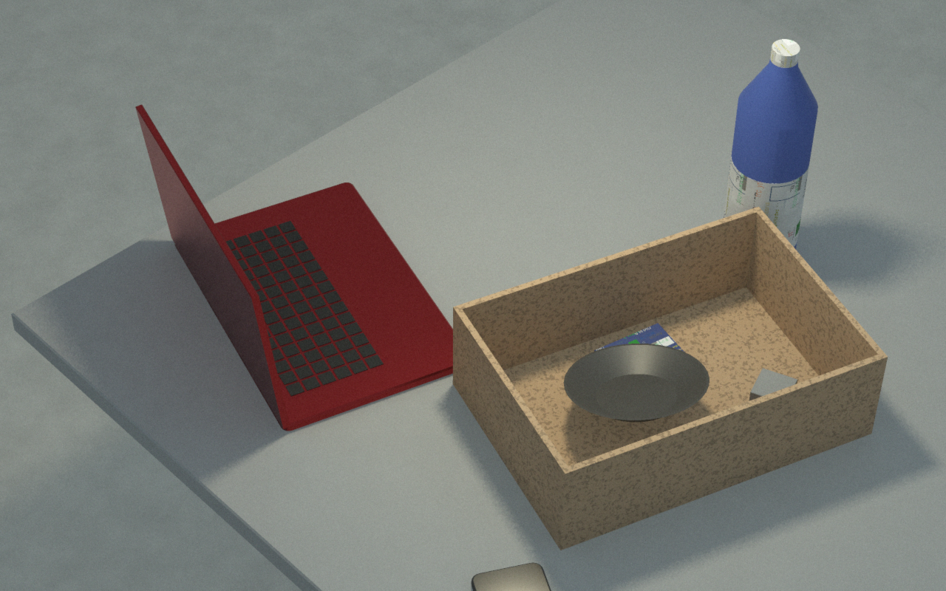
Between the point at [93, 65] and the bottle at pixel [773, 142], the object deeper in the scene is the point at [93, 65].
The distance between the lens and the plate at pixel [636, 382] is 2.29 m.
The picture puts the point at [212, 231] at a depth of 2.19 m.
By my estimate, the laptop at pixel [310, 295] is 2.42 m from the camera.
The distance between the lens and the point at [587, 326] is 2.37 m.
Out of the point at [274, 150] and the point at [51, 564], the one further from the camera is the point at [274, 150].
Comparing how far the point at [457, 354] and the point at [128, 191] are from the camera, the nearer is the point at [457, 354].
